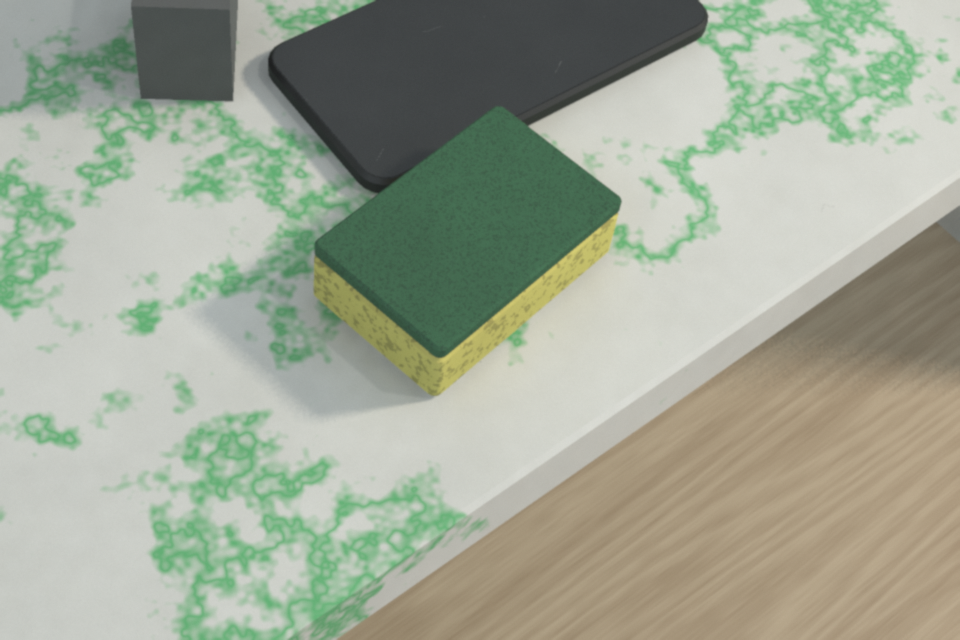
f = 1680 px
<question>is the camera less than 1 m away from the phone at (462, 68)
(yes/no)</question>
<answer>Yes</answer>
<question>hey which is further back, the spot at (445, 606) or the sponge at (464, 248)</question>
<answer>The spot at (445, 606)</answer>
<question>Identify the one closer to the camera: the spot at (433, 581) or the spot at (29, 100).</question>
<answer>The spot at (29, 100)</answer>
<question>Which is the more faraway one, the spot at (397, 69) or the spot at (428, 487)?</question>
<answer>The spot at (397, 69)</answer>
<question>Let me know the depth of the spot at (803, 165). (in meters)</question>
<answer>0.62 m</answer>
